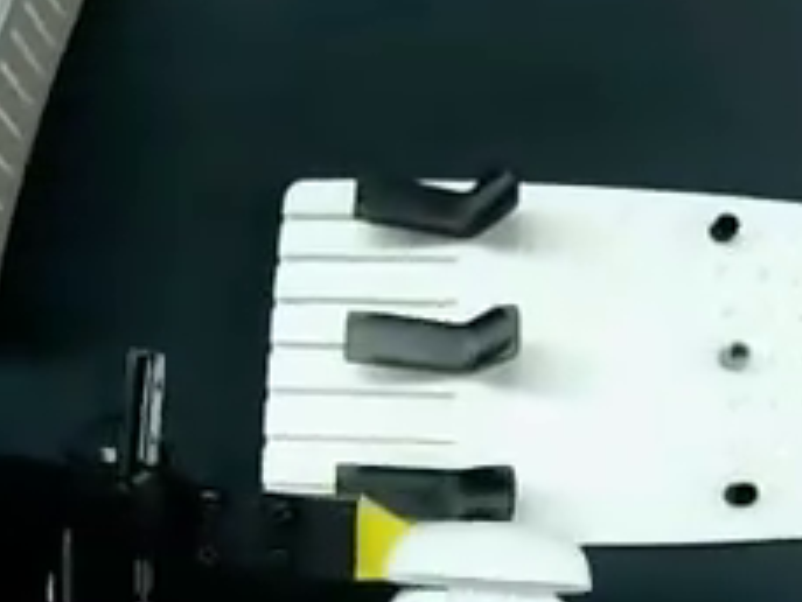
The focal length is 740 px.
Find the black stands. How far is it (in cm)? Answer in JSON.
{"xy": [429, 337], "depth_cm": 28.6}
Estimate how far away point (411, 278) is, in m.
0.316
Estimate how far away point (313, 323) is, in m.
0.311
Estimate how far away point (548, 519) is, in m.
0.299
